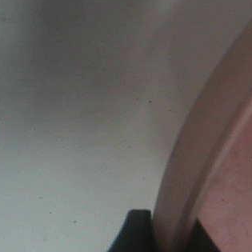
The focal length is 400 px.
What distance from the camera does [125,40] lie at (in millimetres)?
188

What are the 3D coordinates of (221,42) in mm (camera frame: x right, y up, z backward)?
(51, 44, -210)

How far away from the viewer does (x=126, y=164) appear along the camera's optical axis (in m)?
0.213

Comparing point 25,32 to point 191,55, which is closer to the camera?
point 25,32

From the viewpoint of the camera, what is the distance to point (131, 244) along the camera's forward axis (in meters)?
0.093

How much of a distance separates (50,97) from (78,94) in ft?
0.042

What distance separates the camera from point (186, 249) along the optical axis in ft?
0.294

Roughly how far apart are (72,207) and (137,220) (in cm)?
10.8

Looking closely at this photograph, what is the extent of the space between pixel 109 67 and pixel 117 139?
0.125 ft

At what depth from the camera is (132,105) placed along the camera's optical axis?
0.202 metres

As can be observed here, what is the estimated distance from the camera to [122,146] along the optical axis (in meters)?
0.208

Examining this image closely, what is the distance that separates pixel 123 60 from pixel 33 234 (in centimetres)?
9.8

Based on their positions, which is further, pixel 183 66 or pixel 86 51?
pixel 183 66

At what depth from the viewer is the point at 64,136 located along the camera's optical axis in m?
0.193

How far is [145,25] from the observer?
18.9cm

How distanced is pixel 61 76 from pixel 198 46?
72 mm

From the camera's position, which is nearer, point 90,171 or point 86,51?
point 86,51

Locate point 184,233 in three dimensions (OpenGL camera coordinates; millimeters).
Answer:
(14, -26, -94)

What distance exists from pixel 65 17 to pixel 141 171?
0.297 ft

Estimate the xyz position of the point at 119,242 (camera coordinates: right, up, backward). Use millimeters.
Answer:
(-1, -28, -94)

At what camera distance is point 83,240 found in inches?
8.66
